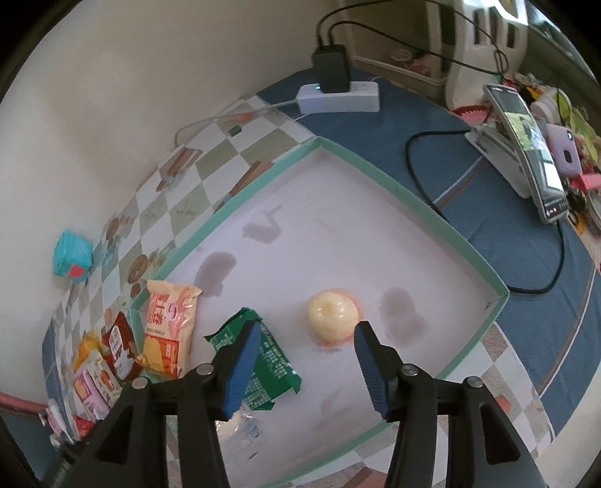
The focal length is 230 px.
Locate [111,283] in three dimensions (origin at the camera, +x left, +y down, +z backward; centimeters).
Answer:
(32.0, 3.1, -28.2)

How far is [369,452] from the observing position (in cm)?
13.1

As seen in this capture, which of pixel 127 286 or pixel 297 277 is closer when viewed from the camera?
pixel 297 277

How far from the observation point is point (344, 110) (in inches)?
10.45

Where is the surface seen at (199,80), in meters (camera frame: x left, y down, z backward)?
(0.187, -0.326, -0.279)

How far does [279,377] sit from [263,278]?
0.09m

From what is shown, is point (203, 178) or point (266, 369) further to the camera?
point (203, 178)

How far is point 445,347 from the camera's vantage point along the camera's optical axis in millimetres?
144

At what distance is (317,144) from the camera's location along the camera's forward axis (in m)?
0.22

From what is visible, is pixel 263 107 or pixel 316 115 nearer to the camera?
pixel 316 115

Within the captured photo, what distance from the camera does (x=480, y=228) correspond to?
6.61 inches

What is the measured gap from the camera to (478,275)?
142 millimetres

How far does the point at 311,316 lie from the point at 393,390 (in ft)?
0.28

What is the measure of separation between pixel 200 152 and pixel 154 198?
0.357 feet

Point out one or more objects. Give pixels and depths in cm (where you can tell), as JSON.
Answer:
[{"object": "wrapped pale round snack", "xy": [332, 312], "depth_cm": 14.2}, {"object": "charger", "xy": [332, 69], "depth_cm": 20.8}, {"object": "green packet", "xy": [263, 357]}, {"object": "stand", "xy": [505, 161]}, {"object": "orange packet", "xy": [169, 330], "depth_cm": 17.9}]

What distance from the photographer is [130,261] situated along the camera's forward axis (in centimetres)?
28.1

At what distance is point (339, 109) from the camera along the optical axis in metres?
0.27

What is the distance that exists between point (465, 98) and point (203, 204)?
40.3 cm
